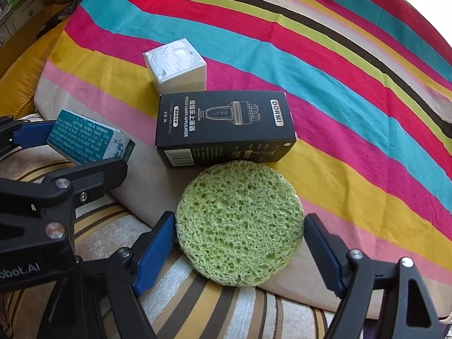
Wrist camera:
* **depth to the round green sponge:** 110 millimeters
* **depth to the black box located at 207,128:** 107 millimeters
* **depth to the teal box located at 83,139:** 91 millimeters
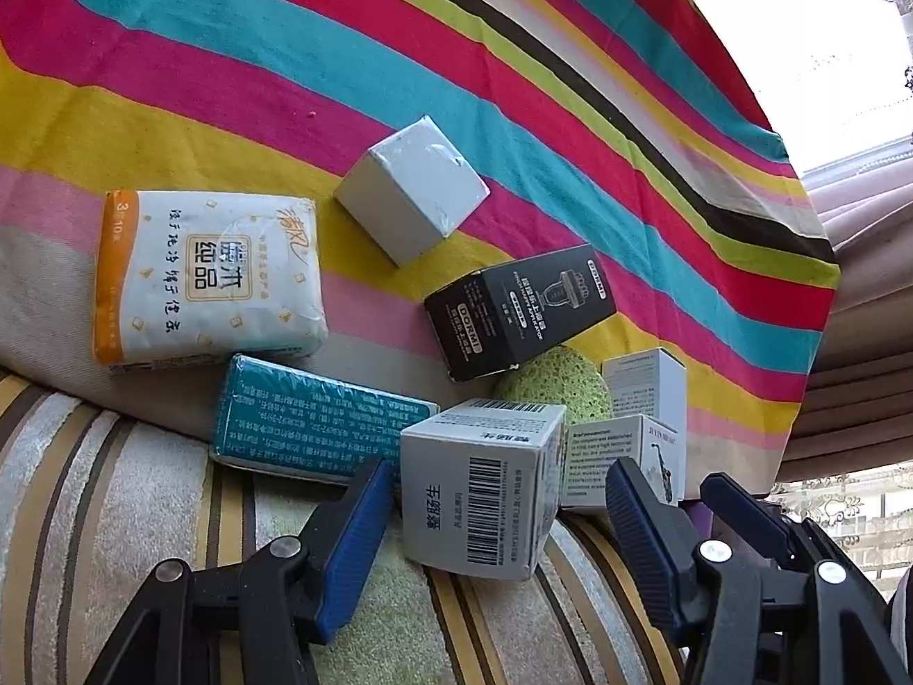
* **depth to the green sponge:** 205 millimeters
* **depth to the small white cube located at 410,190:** 146 millimeters
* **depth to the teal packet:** 107 millimeters
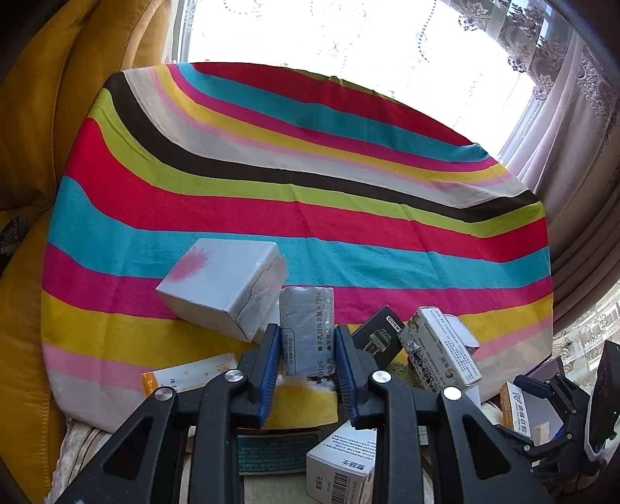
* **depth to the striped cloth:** 366 millimeters
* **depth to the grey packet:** 115 millimeters
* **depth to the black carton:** 180 millimeters
